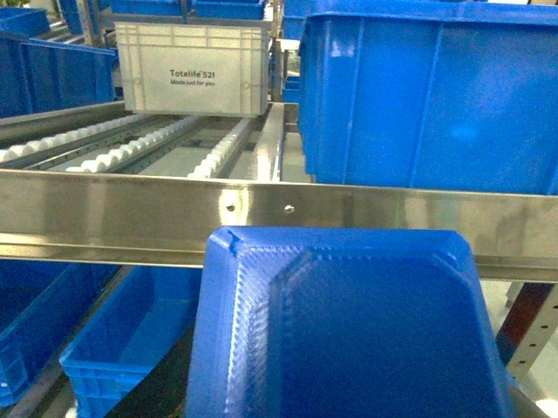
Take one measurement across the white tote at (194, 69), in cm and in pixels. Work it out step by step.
Actual span ≈ 37.5 cm
Edges: (120, 67), (267, 72)
Span in pixels = √((267 - 120)² + (72 - 67)²) = 147 px
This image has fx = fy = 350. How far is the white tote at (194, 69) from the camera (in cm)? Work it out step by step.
Distance = focal length × actual span / span in pixels = 350 × 37.5 / 147 = 89.3 cm
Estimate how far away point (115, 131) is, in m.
0.797
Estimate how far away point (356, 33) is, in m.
0.290
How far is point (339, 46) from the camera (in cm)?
29.5
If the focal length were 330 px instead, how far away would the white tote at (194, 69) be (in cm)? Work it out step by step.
Distance = focal length × actual span / span in pixels = 330 × 37.5 / 147 = 84.2 cm
